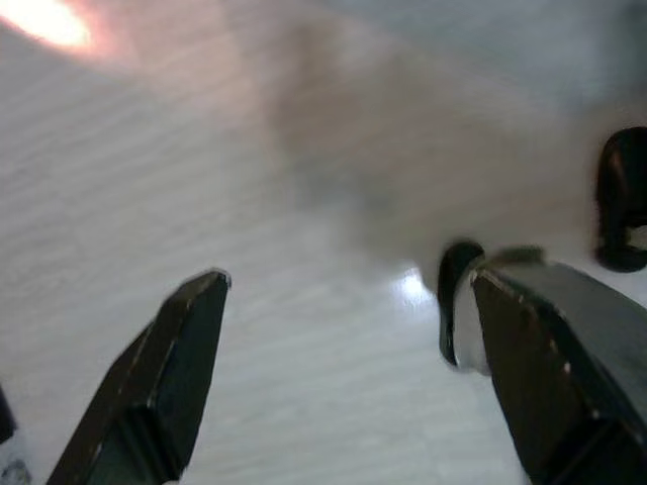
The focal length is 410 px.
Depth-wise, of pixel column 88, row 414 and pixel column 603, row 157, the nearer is pixel column 88, row 414.
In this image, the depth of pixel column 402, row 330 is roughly 65.4 cm.
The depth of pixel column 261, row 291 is 68.4 cm.
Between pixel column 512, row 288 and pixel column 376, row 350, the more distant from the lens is pixel column 376, row 350.
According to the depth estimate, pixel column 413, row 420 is 64.9 cm from the camera.
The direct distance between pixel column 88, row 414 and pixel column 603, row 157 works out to 66.2 cm.
